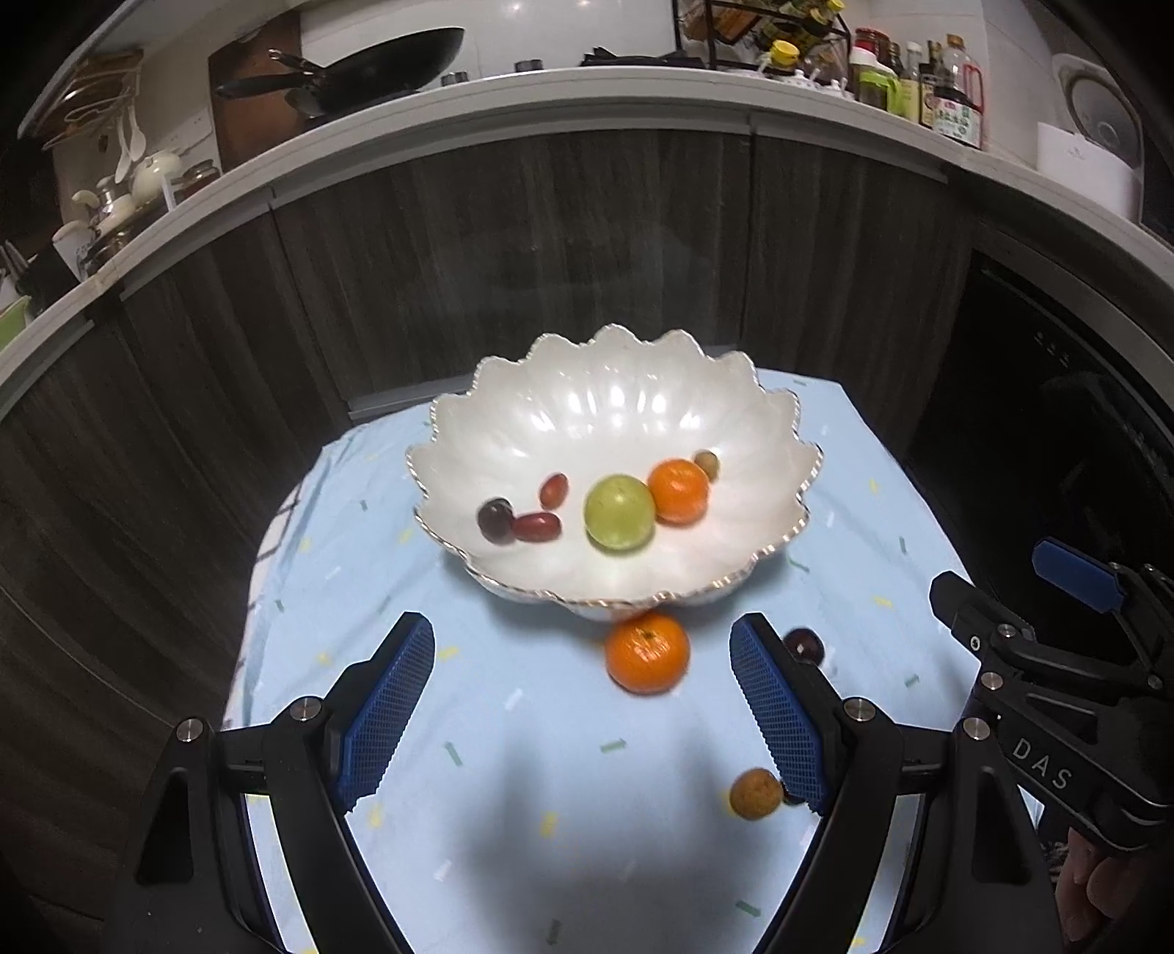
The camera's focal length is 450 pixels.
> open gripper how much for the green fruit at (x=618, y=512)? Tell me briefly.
1.9 inches
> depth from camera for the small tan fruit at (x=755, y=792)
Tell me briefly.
About 7.0 inches.
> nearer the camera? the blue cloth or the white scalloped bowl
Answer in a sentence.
The blue cloth is nearer.
